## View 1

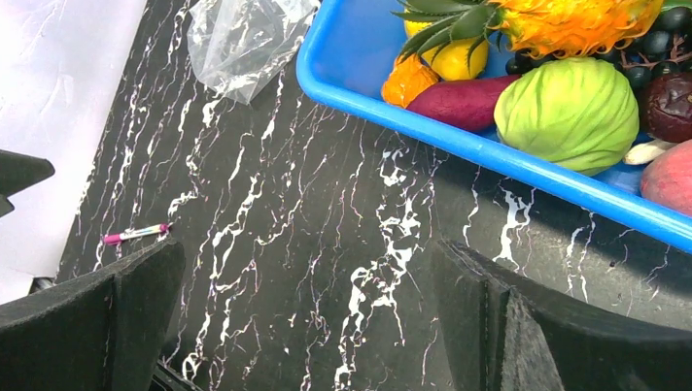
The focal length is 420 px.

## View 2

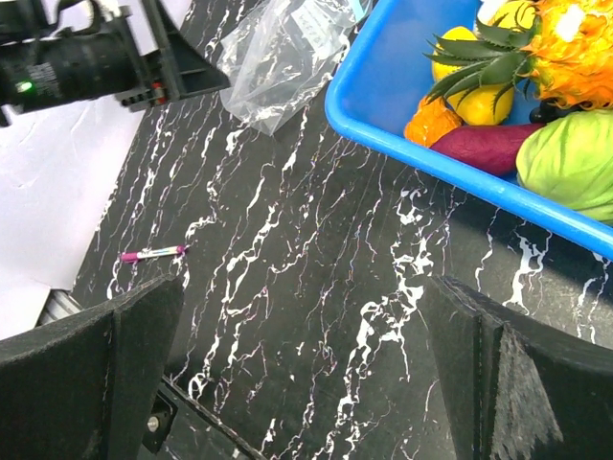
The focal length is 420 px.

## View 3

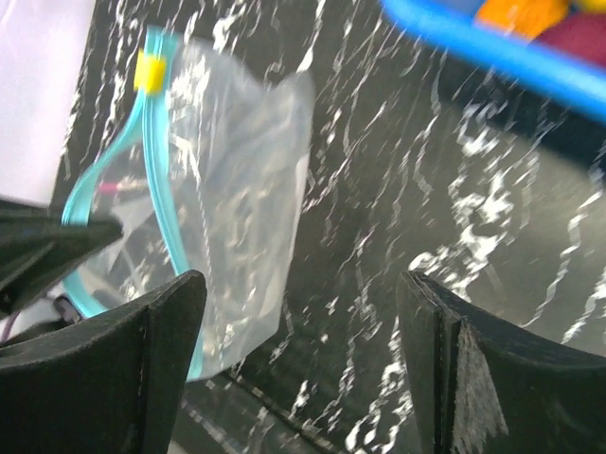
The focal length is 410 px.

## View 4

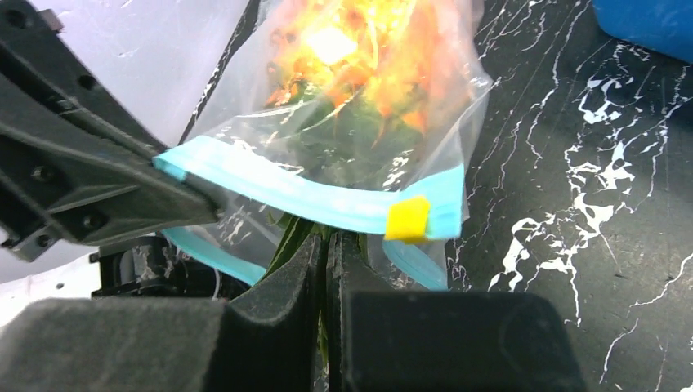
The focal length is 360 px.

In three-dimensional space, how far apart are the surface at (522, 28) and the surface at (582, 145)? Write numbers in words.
Thirteen centimetres.

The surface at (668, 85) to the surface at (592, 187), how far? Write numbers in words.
Nine centimetres.

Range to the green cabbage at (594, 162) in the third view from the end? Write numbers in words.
Twenty-eight centimetres.

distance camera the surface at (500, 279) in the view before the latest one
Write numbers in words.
Thirty-two centimetres.

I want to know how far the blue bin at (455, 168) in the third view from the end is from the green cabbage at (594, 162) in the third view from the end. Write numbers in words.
Ten centimetres.

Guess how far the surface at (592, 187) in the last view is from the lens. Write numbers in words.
Twenty-eight centimetres.

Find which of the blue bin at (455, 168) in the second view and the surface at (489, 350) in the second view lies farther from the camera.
The blue bin at (455, 168) in the second view.

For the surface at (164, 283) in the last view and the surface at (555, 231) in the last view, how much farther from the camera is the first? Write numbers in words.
Ten centimetres.

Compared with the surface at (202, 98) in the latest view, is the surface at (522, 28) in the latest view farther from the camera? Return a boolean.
False

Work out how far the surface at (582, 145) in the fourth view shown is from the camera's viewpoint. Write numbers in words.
Twenty-nine centimetres.

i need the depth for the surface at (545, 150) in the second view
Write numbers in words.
Thirty-one centimetres.

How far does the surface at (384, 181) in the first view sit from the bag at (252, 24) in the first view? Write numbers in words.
Thirty-three centimetres.

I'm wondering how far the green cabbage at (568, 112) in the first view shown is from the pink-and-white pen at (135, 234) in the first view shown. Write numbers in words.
Fifty-nine centimetres.

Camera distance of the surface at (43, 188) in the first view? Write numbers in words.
Seventy-one centimetres.

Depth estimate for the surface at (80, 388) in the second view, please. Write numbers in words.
Nine centimetres.

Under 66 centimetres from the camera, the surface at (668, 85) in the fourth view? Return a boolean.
True

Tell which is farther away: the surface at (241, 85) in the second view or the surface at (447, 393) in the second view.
The surface at (241, 85) in the second view.

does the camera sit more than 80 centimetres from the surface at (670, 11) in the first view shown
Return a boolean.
False

